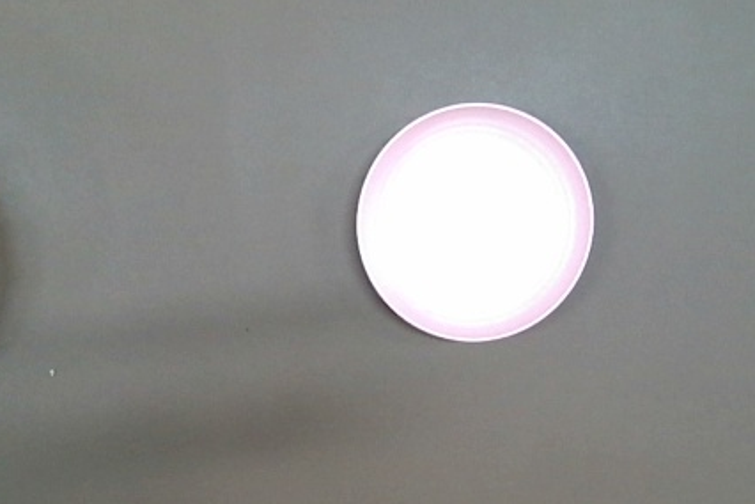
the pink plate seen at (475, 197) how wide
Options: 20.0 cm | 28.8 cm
20.0 cm
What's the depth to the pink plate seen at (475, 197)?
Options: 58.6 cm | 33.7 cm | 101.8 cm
58.6 cm
